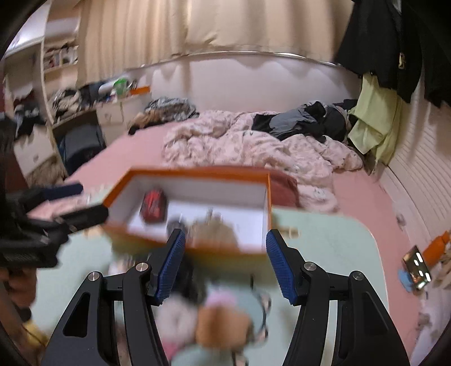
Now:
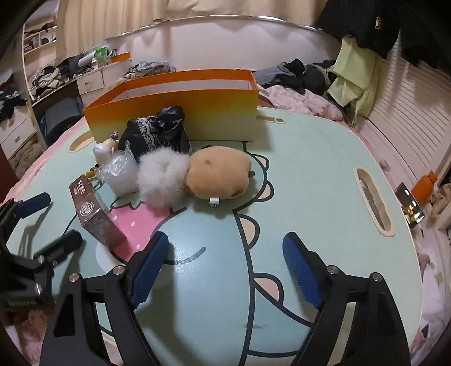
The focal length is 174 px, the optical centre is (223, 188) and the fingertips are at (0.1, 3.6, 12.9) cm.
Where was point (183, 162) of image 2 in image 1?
[192, 318]
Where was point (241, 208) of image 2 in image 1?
[238, 351]
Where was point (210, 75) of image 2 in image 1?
[224, 175]
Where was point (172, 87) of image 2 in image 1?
[184, 186]
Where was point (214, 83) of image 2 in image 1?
[227, 188]
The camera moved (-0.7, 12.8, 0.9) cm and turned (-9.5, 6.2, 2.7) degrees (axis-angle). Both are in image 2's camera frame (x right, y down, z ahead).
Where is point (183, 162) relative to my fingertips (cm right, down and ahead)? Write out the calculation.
Match in image 1: (192, 318)
Lens distortion: too large to triangulate
Depth ≈ 13.5 cm
Right of the camera ≈ -3.3 cm
Down from the camera ≈ -2.0 cm
Offset = (right, down, depth) - fingertips = (-3.3, -2.0, 13.5) - (0.1, 3.6, 12.9) = (-3.4, -5.6, 0.6) cm
Would closing now pinch that exact spot? no
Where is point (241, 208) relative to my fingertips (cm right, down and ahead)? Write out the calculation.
Match in image 1: (238, 351)
Lens distortion: too large to triangulate
Depth ≈ 13.8 cm
Right of the camera = (x - centre x) · depth / focal length = (241 - 223) · 13.8 / 174 = 1.4 cm
Down from the camera = (y - centre y) · depth / focal length = (208 - 188) · 13.8 / 174 = 1.6 cm
Offset = (right, down, depth) - fingertips = (1.4, 1.6, 13.8) - (0.1, 3.6, 12.9) = (1.3, -2.0, 0.9) cm
Would closing now pinch that exact spot? maybe
